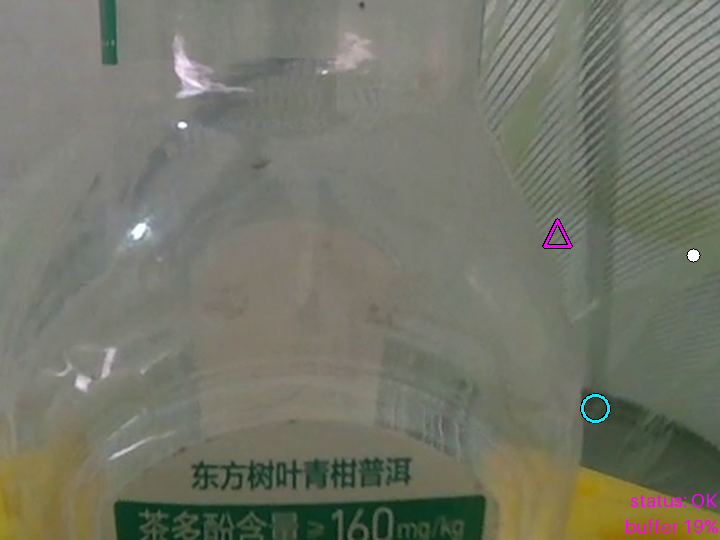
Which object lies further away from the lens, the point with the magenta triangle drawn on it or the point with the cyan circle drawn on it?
the point with the cyan circle drawn on it

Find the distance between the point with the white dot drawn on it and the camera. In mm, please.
about 270 mm

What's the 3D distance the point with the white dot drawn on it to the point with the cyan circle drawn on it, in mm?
about 160 mm

